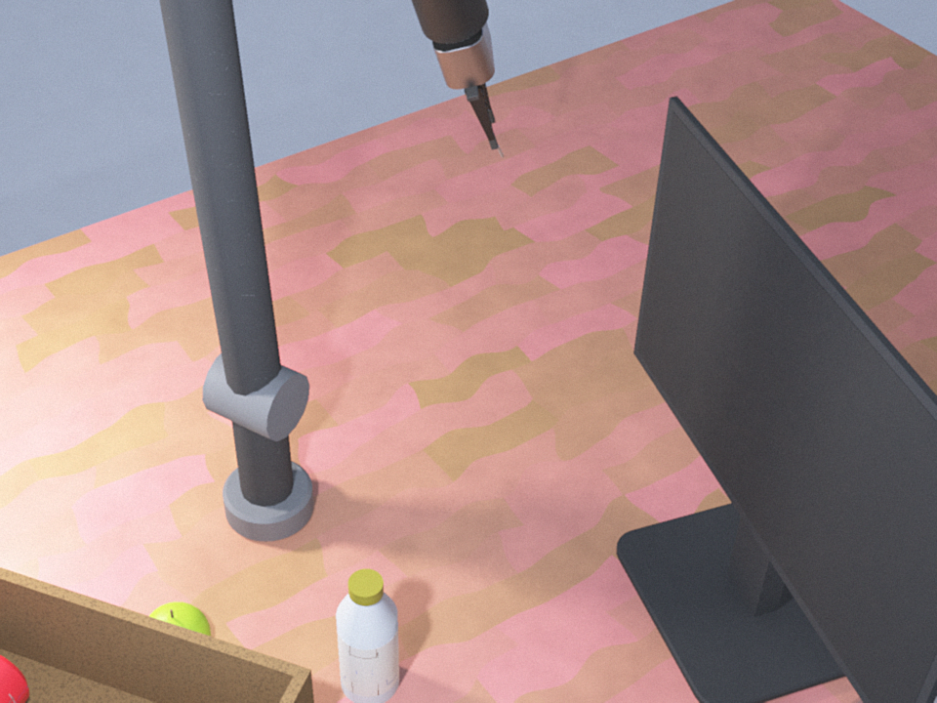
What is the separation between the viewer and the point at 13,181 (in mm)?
3266

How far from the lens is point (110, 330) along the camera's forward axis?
5.259ft

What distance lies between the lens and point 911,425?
0.97m

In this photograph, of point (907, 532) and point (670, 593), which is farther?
point (670, 593)

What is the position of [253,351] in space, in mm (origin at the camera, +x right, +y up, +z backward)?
(-192, 0, -1220)

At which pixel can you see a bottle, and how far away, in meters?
(368, 640), 1.169 meters

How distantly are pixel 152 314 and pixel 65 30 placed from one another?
2.44 metres

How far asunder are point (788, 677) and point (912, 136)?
97.5 cm

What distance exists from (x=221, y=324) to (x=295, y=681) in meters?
0.32

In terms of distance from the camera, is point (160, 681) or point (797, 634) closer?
point (160, 681)

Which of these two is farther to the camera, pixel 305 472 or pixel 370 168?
pixel 370 168

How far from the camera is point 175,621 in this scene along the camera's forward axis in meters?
1.23

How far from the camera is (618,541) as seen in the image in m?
1.37

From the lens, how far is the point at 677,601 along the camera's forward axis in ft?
4.33

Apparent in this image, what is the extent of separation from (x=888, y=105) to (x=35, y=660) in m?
1.41

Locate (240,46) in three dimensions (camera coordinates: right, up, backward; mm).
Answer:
(-624, 835, -3750)

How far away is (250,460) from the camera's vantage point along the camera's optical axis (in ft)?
4.33

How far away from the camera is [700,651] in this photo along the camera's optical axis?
1.28 m
